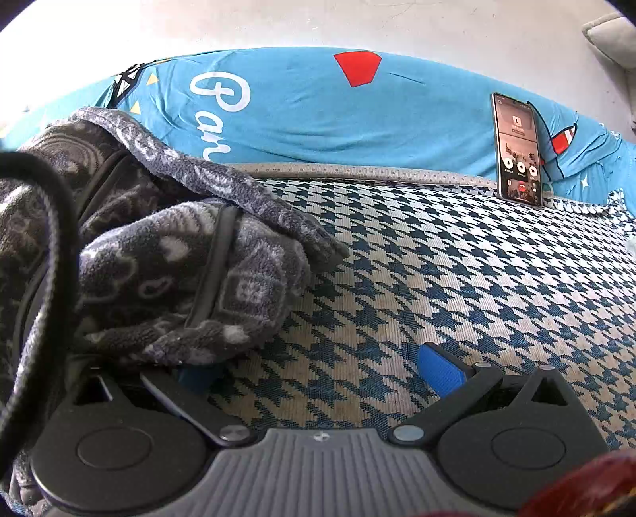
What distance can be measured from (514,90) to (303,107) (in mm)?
311

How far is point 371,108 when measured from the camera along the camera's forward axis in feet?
1.005

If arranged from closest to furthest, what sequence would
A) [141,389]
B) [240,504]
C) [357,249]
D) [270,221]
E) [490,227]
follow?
[240,504], [141,389], [270,221], [357,249], [490,227]

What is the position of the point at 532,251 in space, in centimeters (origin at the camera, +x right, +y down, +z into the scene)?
(18.7, -2.2, 21.4)

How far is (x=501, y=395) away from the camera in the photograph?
0.239ft

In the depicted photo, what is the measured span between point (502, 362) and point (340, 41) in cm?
42.9

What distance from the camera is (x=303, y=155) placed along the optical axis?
32.5 centimetres

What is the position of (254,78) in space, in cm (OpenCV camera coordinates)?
(-7.7, -23.3, 29.3)

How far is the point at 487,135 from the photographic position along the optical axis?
31.0 centimetres

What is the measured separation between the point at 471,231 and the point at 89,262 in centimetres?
26.3

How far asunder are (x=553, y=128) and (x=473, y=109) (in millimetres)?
156

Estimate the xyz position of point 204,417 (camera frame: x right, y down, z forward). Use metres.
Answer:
(-0.026, 0.033, 0.060)

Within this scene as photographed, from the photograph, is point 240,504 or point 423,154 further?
point 423,154

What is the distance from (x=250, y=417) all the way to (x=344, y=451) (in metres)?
0.080

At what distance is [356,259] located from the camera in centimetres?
19.8

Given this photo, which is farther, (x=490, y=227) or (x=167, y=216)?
(x=490, y=227)

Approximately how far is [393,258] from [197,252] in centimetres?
13.3

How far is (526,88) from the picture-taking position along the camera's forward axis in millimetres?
337

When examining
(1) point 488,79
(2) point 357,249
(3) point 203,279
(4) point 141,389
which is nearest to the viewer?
(4) point 141,389

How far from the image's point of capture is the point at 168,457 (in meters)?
0.043

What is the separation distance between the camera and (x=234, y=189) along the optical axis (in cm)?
13.8

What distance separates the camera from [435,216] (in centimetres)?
25.0
